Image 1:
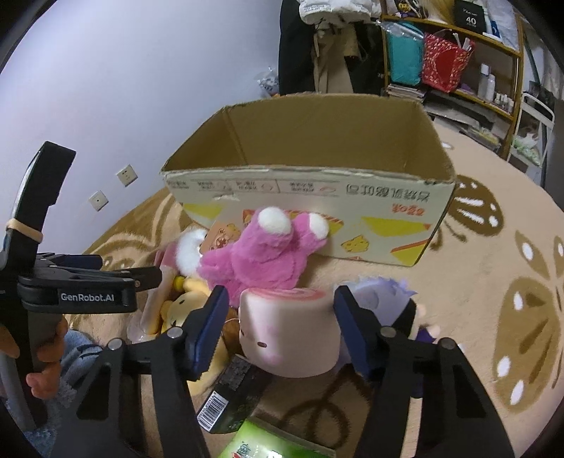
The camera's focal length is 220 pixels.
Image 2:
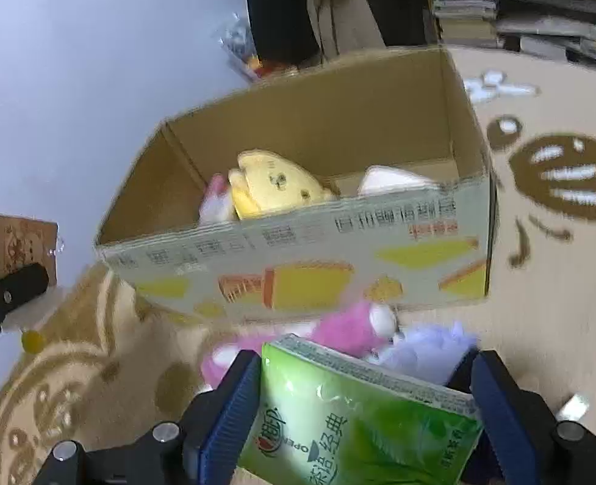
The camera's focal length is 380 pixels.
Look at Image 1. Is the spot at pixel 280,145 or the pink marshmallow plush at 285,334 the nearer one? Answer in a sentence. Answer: The spot at pixel 280,145 and the pink marshmallow plush at 285,334 differ in depth, and the closer of them is the pink marshmallow plush at 285,334.
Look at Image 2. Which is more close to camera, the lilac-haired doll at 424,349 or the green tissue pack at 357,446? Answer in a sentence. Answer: In the comparison between the lilac-haired doll at 424,349 and the green tissue pack at 357,446, the closer to the camera is the green tissue pack.
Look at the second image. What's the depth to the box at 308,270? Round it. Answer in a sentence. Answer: The image puts the box at 308,270 at a depth of 8 inches.
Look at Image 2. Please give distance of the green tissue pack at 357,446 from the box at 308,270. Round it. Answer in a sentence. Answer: distance from the green tissue pack at 357,446 to the box at 308,270 is roughly 5 inches
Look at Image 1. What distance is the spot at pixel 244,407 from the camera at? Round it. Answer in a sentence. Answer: From the look of it, the spot at pixel 244,407 is 5 inches from the camera.
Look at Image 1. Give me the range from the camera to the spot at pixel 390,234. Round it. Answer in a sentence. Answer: The depth of the spot at pixel 390,234 is 6 inches.
